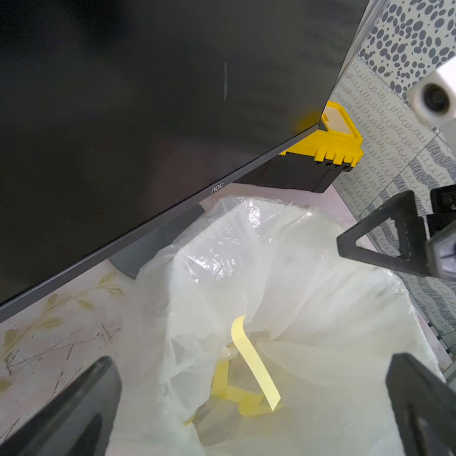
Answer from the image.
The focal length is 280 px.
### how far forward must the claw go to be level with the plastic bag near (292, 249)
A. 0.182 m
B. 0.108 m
A.

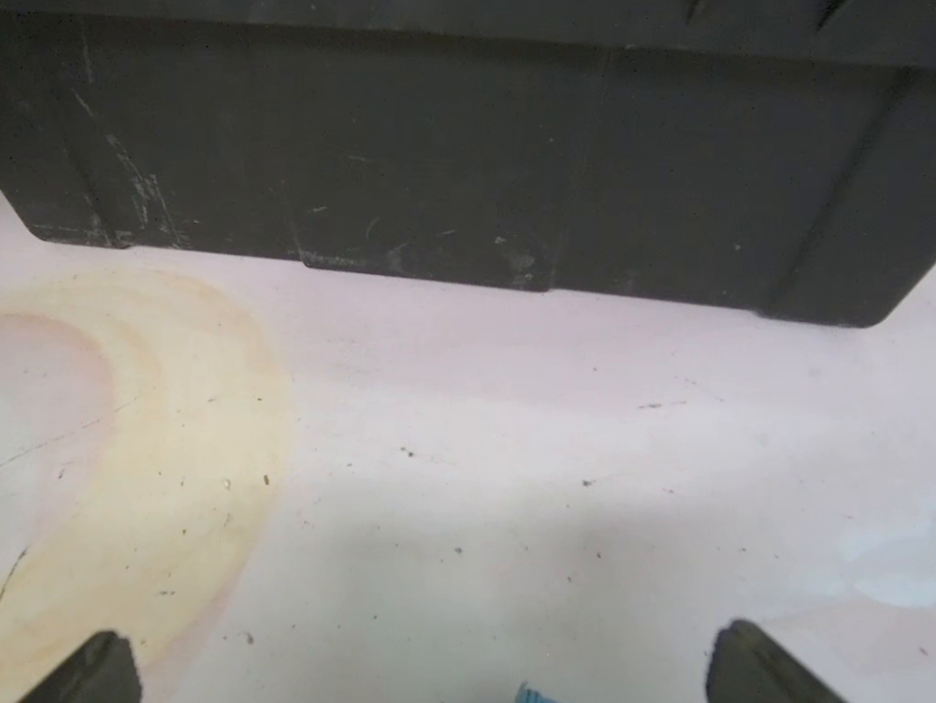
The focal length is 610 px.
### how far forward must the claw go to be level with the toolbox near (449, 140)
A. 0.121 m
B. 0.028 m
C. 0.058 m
A.

